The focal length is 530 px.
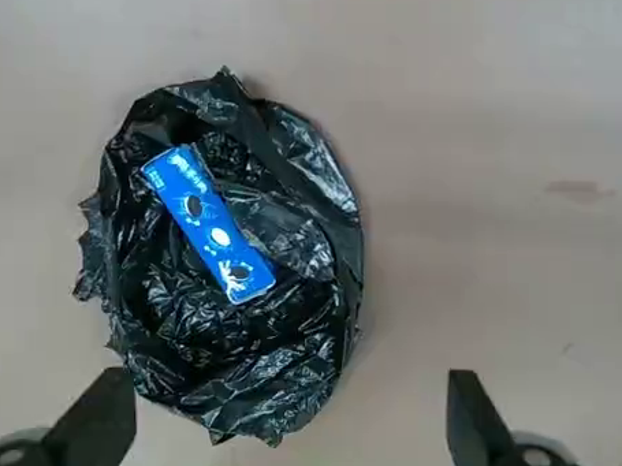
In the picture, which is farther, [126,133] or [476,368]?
[476,368]

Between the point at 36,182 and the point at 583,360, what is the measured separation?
69.3cm

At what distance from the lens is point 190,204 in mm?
539

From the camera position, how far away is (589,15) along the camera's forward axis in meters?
0.533

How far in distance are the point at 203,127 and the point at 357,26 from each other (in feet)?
0.631

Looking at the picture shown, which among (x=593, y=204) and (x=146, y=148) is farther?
(x=593, y=204)

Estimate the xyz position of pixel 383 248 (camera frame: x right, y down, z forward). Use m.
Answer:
(0.085, 0.017, 0.621)

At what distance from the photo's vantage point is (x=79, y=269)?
63.5 cm

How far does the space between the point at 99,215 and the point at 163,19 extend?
0.217 m

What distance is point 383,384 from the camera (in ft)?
2.241

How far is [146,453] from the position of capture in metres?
0.721

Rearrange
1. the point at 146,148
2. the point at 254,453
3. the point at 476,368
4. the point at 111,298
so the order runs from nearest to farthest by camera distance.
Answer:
the point at 146,148, the point at 111,298, the point at 476,368, the point at 254,453

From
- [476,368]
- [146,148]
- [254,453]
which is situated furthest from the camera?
[254,453]

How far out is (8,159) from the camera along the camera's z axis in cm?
59.1

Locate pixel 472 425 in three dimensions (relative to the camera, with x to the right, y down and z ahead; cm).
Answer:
(3.4, 4.1, 11.3)

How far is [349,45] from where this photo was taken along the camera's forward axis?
1.790 ft

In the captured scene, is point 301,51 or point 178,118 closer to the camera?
point 178,118

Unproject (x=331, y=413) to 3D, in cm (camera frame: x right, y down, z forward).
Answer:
(2.7, 23.3, 69.8)

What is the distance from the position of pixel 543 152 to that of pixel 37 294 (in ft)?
2.016

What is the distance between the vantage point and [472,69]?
0.553m

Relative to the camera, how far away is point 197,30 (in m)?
0.543

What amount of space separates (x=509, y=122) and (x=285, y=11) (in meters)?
0.269
